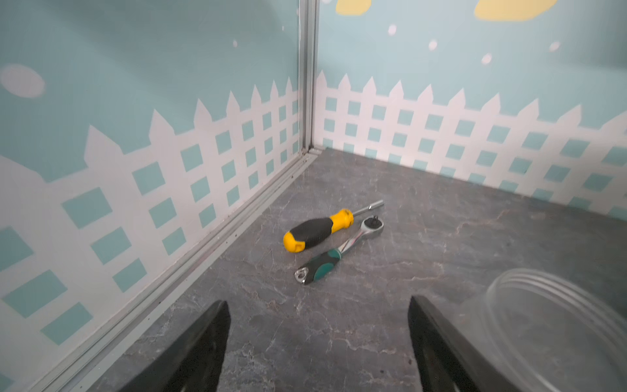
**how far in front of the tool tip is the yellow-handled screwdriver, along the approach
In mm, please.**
169 mm

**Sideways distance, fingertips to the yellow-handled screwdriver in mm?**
Left by 5 mm

